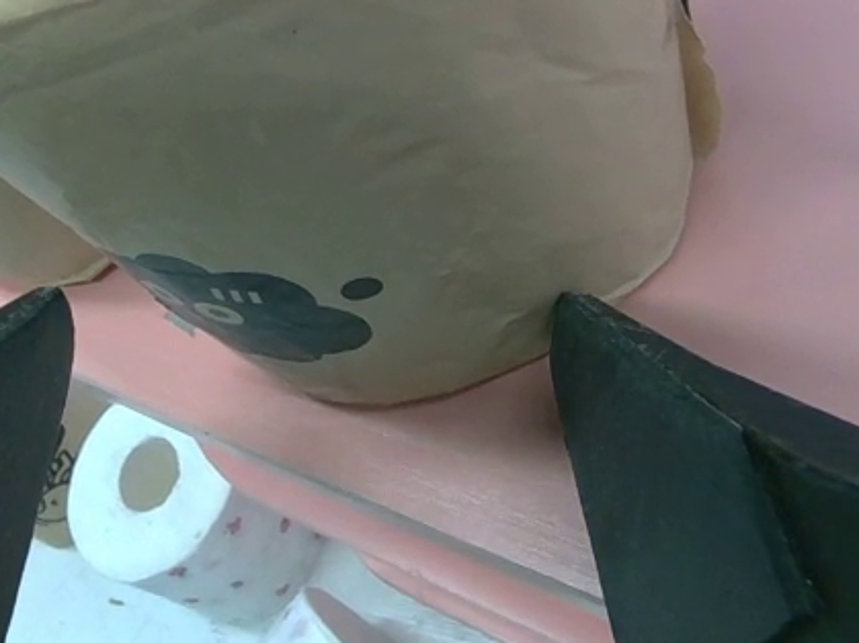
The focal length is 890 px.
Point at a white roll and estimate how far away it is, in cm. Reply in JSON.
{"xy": [173, 533], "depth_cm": 45.5}
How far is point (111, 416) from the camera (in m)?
0.514
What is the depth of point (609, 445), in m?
0.120
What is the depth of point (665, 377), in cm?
10.2
